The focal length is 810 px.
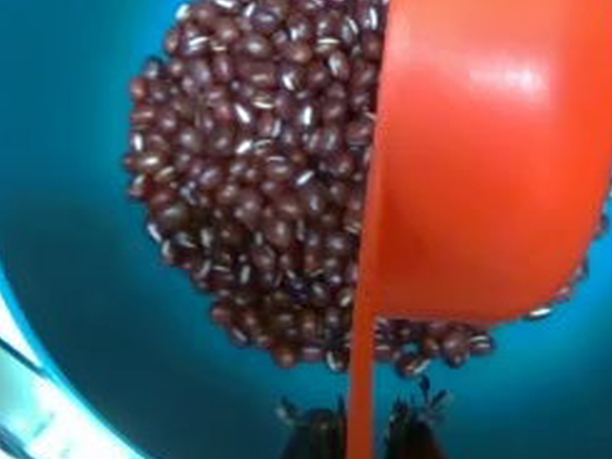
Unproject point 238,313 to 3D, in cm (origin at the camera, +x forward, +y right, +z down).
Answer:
(20.1, -1.6, 2.0)

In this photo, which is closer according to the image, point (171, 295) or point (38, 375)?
point (171, 295)

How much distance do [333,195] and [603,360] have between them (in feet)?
0.239

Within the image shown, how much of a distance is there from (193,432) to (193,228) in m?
0.055

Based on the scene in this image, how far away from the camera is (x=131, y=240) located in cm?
19.7

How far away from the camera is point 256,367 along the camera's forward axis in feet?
0.655

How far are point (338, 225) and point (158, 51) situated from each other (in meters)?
0.065

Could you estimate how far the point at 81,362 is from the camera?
0.155m

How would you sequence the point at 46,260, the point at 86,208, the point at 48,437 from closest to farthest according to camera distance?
1. the point at 46,260
2. the point at 86,208
3. the point at 48,437

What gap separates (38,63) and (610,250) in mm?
141

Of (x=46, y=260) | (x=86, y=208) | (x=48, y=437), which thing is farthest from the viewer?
(x=48, y=437)

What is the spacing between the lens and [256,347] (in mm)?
203

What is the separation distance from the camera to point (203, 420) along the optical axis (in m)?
0.170

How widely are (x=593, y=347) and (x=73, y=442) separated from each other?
0.141m

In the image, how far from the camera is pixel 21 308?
150mm

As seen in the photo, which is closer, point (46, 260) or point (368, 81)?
point (46, 260)

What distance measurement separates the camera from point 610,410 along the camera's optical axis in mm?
165

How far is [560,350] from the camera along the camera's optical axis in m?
0.194

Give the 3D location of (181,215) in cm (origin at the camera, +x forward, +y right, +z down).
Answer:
(20.0, -3.0, -0.4)

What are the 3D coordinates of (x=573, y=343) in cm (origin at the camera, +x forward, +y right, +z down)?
(19.4, 6.5, 2.7)

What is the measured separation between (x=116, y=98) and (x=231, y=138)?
29 millimetres

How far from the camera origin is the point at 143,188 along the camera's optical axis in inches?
7.91

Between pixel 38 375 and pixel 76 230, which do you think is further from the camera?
pixel 38 375
